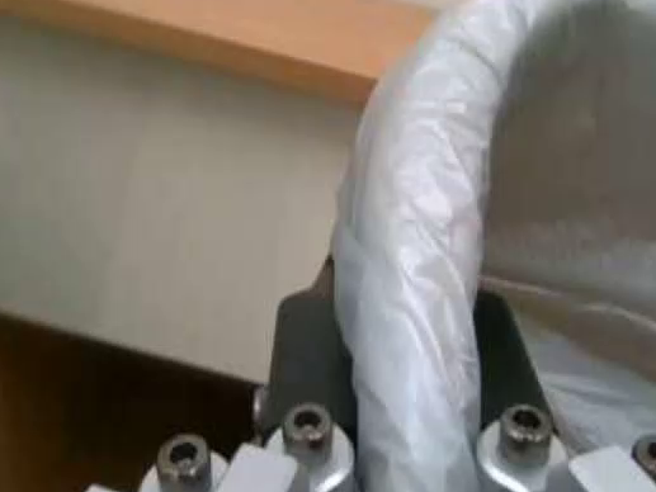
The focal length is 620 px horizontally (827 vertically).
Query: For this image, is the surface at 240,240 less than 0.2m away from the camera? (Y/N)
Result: N
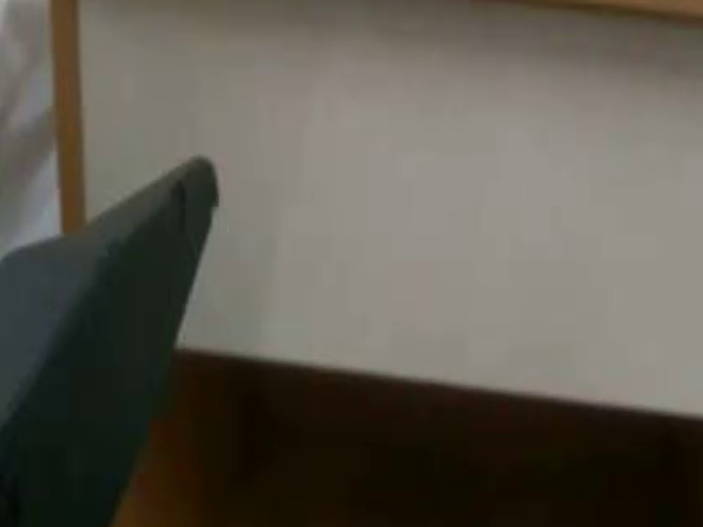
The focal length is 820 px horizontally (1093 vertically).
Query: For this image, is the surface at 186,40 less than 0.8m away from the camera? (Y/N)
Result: Y
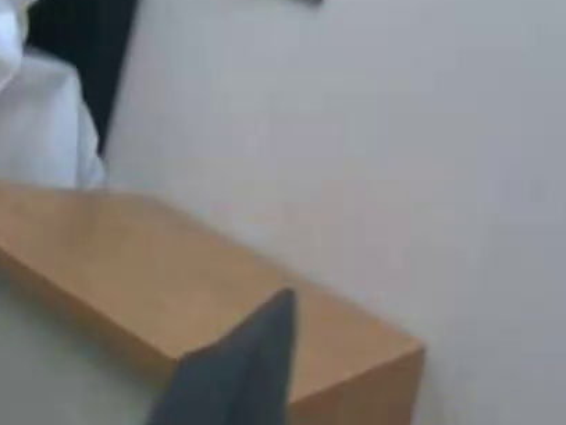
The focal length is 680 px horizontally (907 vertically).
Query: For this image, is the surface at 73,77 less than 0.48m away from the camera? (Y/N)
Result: N
